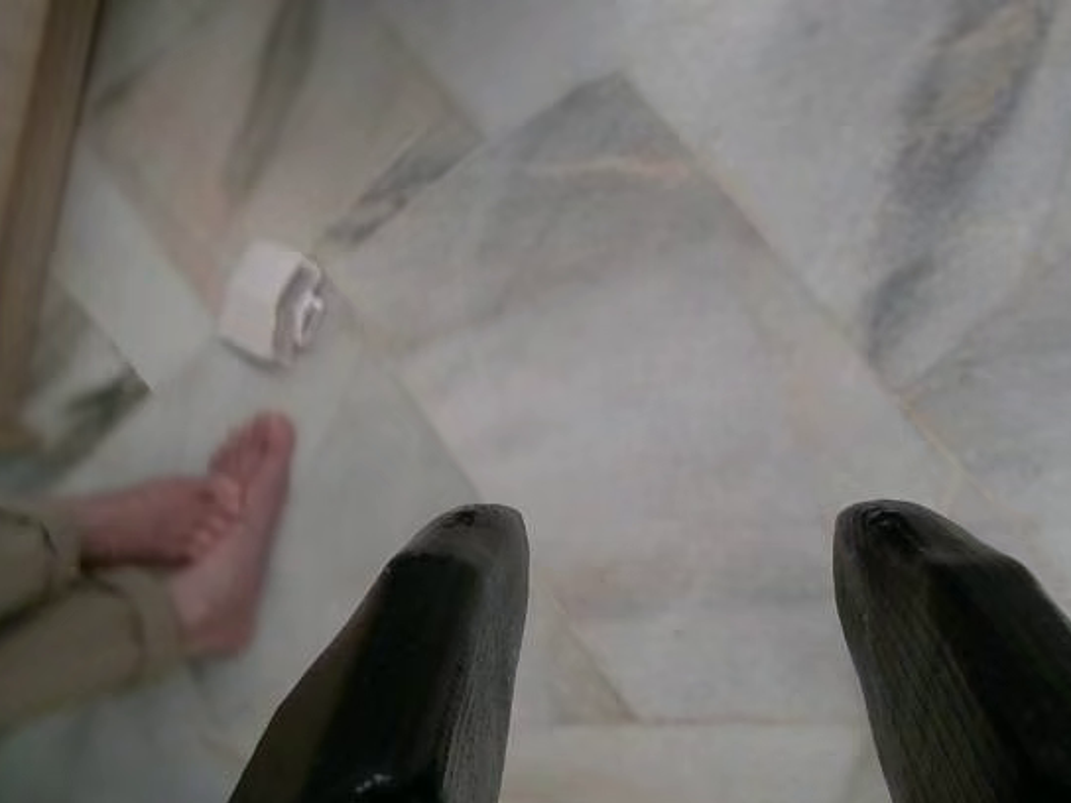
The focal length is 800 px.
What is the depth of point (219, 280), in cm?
79.6
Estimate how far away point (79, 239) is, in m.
0.844
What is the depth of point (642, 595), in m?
0.664
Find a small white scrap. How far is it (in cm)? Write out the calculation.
Pixel: (272, 306)
Opposite edges: (256, 358), (292, 250)
Size in the image = sqrt((292 - 256)**2 + (358 - 250)**2) = 114 px
Real size ~ 10.8 cm
Distance from the camera = focal length * real size / size in the image = 800 * 10.8 / 114 = 75.8 cm
